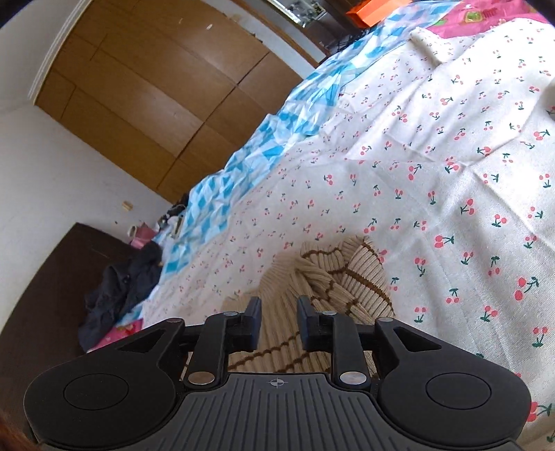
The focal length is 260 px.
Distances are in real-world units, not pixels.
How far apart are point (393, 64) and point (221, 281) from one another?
21.36 inches

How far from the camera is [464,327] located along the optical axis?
133mm

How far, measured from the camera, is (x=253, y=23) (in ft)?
5.870

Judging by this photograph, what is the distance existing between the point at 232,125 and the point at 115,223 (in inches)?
48.65

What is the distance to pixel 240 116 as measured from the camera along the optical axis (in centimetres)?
198.9

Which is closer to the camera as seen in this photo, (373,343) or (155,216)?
(373,343)

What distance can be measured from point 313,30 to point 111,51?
3.835 metres

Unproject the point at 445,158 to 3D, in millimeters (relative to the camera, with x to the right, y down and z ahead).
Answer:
(162, -79, 204)

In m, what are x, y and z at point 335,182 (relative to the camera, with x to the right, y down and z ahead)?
(0.077, -0.077, 0.334)

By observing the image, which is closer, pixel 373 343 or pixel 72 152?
pixel 373 343

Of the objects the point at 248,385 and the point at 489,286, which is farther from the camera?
the point at 489,286

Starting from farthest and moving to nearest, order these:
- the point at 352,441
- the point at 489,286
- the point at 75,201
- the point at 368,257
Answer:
the point at 75,201, the point at 368,257, the point at 489,286, the point at 352,441

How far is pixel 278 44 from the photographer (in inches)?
74.80

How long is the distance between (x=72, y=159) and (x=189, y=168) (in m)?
1.117

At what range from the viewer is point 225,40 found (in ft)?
5.236

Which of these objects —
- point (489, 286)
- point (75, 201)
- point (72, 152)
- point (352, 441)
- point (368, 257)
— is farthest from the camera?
point (72, 152)

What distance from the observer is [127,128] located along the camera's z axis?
1876 millimetres

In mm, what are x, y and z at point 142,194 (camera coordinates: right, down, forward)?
(-1248, -422, 2118)

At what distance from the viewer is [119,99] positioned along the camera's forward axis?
1708 millimetres

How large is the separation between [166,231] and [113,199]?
937 mm

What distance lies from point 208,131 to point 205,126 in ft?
0.179

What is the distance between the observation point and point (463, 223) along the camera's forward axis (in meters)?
0.163

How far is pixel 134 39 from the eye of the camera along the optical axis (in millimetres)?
1422
